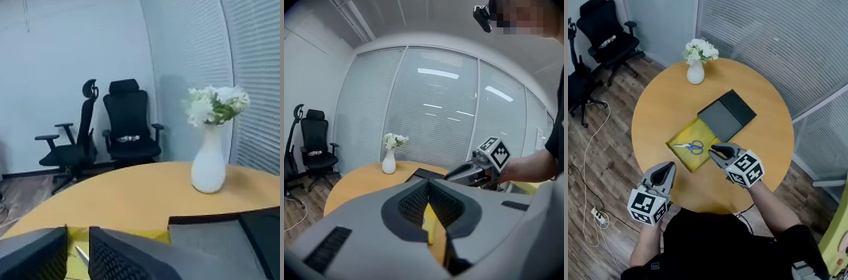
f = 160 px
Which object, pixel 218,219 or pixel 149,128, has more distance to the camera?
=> Pixel 149,128
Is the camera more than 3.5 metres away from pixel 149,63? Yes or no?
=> No
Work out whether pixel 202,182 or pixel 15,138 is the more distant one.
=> Pixel 15,138
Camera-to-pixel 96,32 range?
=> 1.77 metres
